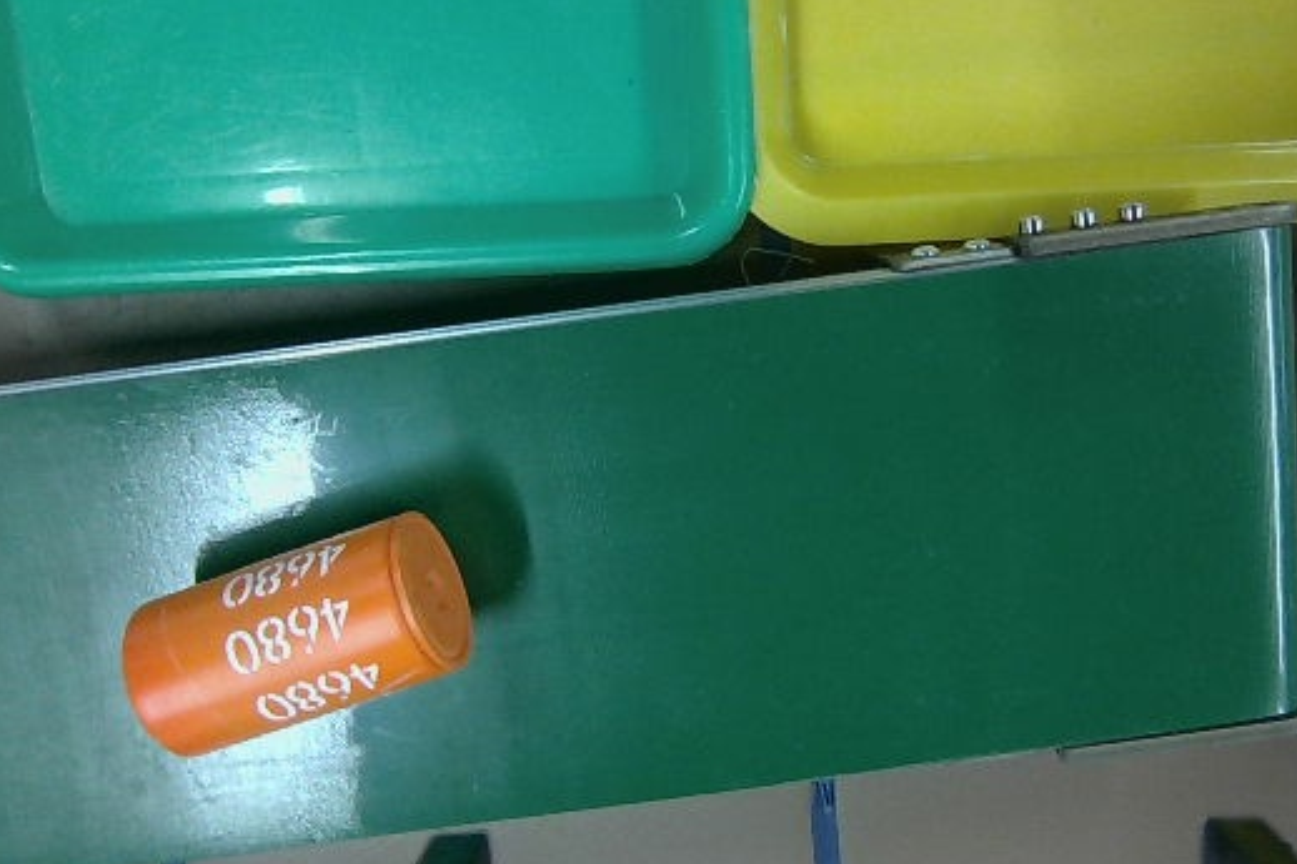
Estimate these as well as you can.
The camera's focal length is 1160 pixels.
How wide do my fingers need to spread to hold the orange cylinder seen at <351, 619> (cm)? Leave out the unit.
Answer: 4.5
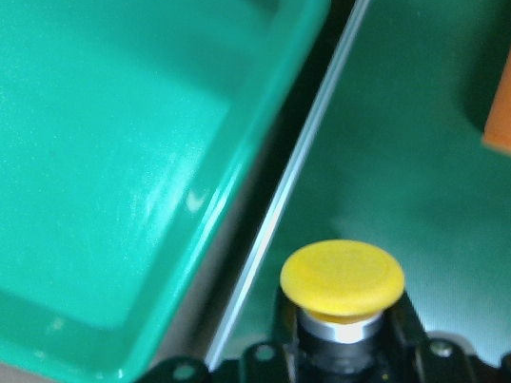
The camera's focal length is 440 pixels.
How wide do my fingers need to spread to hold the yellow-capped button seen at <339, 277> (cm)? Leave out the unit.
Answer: 4.0
